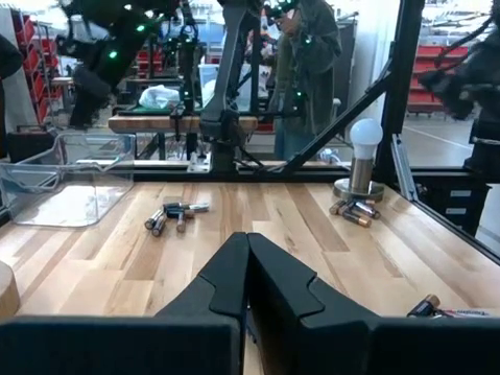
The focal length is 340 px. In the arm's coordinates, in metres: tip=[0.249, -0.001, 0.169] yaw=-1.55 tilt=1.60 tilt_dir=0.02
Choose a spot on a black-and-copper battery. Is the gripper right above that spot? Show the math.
Black-and-copper battery: pixel (424, 309)
Spot straight below the gripper: below the picture
Offset right in the picture ≈ 0.201 m
Offset up in the picture ≈ 0.195 m
Picture right, in the arm's axes = (cos(yaw), sin(yaw)) = (cos(-1.55), sin(-1.55)) = (0.021, -1.000)
Picture up, in the arm's axes = (-sin(yaw), cos(yaw)) = (1.000, 0.021)
Move = offset right × picture right + offset up × picture up = 0.201 × (0.021, -1.000) + 0.195 × (1.000, 0.021) = (0.199, -0.197) m
Target = tip + move = (0.249, -0.001) + (0.199, -0.197) = (0.448, -0.198) m
Length of the move = √(0.199² + (-0.197)²) = 0.280 m
Lined up (within 0.02 m)? 0.280 ≥ 0.02, so no
